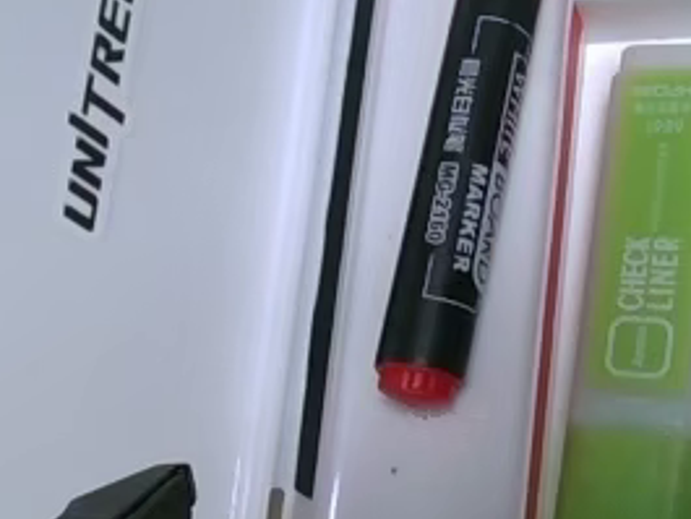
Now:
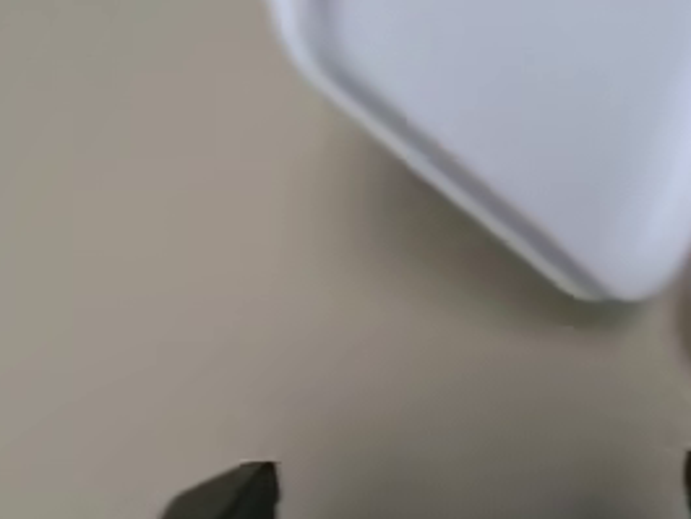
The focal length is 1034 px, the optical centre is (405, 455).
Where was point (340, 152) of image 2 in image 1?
out of view
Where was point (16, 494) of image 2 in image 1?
out of view
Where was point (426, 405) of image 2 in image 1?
out of view
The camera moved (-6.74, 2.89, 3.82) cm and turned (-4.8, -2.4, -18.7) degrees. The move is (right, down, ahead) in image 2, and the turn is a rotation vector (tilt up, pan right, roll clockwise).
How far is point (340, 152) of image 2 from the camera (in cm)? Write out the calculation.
Same point in image 1: out of view, so can't triangulate
Depth by eye ≈ 19.3 cm
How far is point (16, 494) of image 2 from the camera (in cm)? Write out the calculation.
Same point in image 1: out of view, so can't triangulate
Depth by eye ≈ 19.7 cm
